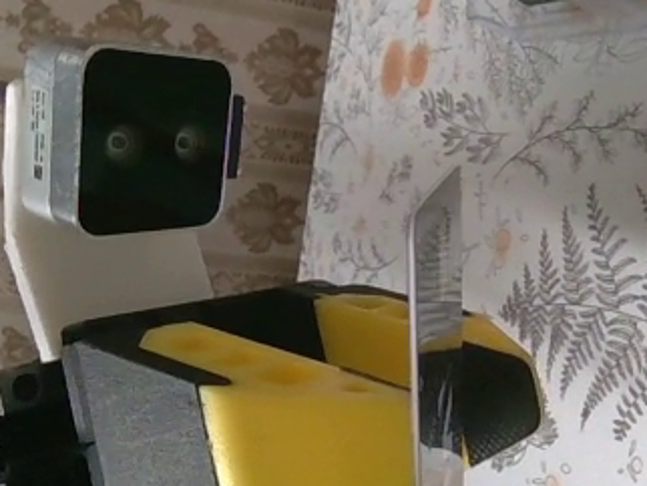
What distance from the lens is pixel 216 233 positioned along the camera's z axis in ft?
2.447

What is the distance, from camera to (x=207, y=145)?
19.6 cm

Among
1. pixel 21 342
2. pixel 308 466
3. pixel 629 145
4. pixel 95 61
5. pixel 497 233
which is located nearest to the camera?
pixel 308 466

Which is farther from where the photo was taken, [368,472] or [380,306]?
[380,306]

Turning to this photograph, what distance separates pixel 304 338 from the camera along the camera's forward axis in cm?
19.5

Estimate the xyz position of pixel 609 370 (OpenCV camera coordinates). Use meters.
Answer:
(0.115, 0.051, 0.303)

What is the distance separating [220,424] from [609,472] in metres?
0.224

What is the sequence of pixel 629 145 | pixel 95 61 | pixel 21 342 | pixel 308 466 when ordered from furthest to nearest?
pixel 21 342 → pixel 629 145 → pixel 95 61 → pixel 308 466

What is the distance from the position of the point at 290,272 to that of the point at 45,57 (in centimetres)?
60.0

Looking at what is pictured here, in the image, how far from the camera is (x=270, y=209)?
756mm

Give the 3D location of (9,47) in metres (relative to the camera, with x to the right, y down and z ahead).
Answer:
(-0.248, -0.155, 0.659)

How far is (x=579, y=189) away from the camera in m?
0.331

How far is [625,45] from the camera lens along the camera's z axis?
1.015 ft

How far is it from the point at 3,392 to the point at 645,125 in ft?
0.793

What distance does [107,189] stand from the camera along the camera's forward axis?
17.9 centimetres

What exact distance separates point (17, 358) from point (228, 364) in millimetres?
632

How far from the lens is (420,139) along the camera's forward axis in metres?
0.488

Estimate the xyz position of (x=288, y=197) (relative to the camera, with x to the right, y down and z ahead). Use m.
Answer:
(-0.032, -0.042, 0.759)

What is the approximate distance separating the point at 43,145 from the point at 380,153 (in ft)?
1.261

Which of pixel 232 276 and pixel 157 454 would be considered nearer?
pixel 157 454

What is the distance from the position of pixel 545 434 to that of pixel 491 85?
0.601 feet

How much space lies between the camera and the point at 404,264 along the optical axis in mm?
497

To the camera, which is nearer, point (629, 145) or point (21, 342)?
point (629, 145)
